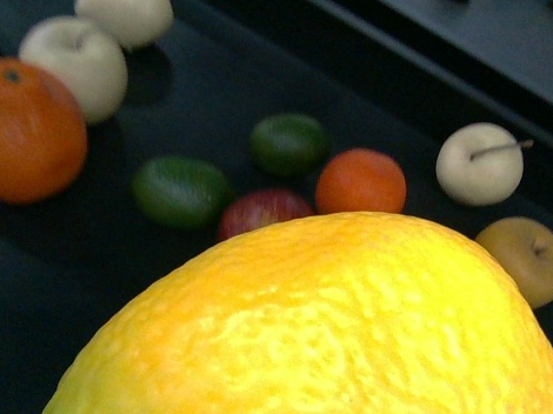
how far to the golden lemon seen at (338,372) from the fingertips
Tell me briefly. The gap is 4.3 centimeters.
